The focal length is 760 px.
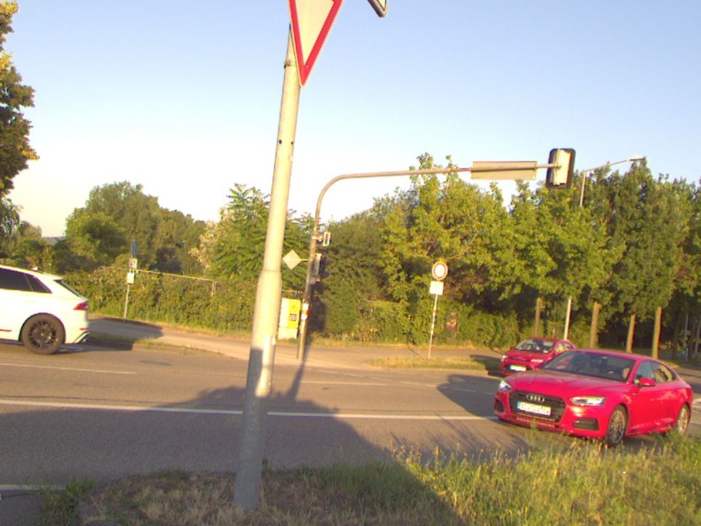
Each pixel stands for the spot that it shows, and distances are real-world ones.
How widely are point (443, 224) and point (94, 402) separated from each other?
85.4 feet

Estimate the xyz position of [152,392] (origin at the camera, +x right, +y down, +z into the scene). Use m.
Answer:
(-3.08, 1.94, 11.48)

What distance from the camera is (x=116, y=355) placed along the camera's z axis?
16924 millimetres

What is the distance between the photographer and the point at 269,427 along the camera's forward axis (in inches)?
369

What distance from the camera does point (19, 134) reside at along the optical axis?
71.1 ft

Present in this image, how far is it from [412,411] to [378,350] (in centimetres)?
1751

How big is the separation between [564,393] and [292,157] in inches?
311

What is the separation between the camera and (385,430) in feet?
33.9

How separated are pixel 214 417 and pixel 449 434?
3.37 meters

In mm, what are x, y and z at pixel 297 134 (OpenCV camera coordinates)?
(-350, -794, 4920)

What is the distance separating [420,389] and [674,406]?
621 centimetres

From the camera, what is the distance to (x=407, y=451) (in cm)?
875

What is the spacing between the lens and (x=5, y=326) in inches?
558

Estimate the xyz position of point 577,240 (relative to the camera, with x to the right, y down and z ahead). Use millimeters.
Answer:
(9117, -815, 31450)

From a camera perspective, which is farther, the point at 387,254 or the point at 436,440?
the point at 387,254

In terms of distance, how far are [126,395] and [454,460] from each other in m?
4.86

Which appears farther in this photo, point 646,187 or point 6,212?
point 6,212

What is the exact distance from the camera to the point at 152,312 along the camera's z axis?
29.9 metres

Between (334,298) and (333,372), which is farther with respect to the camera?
(334,298)

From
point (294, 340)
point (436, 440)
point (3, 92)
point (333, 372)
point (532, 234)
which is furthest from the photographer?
point (532, 234)

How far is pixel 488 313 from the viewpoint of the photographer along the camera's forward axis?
147ft

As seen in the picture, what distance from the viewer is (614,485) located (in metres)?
6.70

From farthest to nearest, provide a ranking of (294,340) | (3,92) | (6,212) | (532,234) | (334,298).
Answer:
(6,212) → (532,234) → (334,298) → (294,340) → (3,92)
